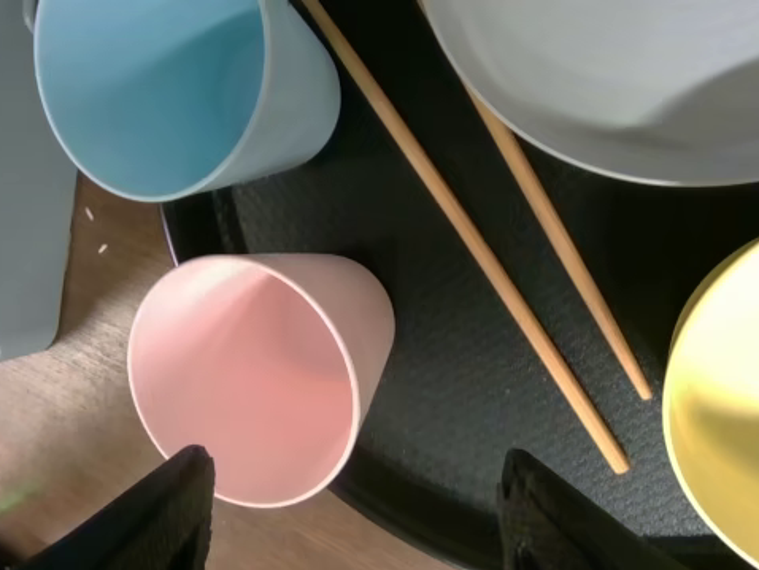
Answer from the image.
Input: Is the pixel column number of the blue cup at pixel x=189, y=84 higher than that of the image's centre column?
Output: no
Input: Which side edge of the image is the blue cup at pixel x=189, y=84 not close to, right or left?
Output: right
